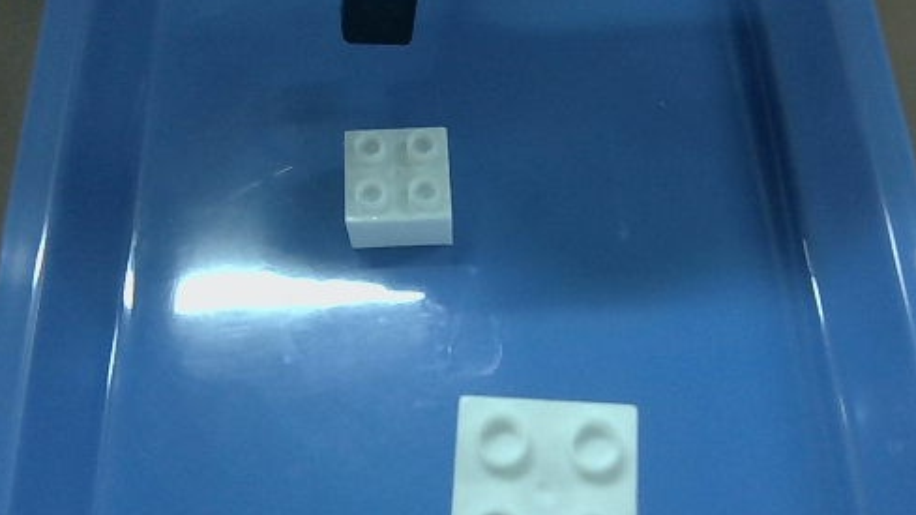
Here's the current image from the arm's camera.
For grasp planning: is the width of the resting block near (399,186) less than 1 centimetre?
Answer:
no
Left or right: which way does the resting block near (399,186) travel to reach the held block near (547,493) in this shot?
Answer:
right
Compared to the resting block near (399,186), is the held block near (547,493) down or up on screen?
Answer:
down
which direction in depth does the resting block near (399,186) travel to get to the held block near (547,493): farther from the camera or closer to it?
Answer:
closer
